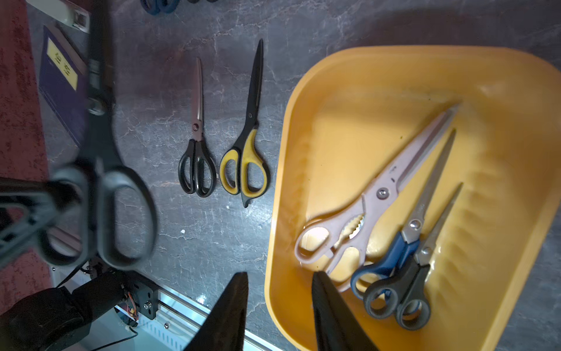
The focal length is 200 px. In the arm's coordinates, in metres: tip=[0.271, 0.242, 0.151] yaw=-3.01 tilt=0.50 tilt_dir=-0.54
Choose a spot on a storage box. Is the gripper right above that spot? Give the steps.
Storage box: at (379, 76)
Spot straight below the gripper: (326, 203)
Error right in the picture: about 0.041 m
Error up in the picture: about 0.113 m
Picture right, in the arm's axes = (cos(yaw), sin(yaw)) = (cos(-3.01), sin(-3.01)) = (-0.991, -0.131)
Picture up, in the arm's axes = (-sin(yaw), cos(yaw)) = (0.131, -0.991)
Move = error right * picture right + error up * picture up = 0.041 * (-0.991, -0.131) + 0.113 * (0.131, -0.991) = (-0.026, -0.117) m
Goal = tip + move = (0.271, 0.242) + (-0.026, -0.117) = (0.245, 0.125) m
Length of the move = sqrt((-0.026)^2 + (-0.117)^2) = 0.120 m
Lined up (within 0.02 m)? 0.120 >= 0.02, so no
